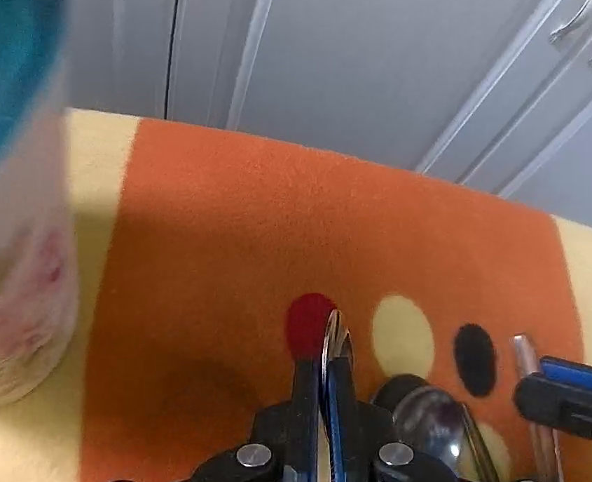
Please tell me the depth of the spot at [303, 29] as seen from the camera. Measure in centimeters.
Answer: ~44.0 centimeters
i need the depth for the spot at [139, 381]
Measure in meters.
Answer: ~0.147 meters
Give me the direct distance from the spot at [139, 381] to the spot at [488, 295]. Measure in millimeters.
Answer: ~174 millimeters
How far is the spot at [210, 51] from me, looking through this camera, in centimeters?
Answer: ~47.1 centimeters
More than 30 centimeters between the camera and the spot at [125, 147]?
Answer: No
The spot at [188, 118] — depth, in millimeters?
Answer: ~569 millimeters
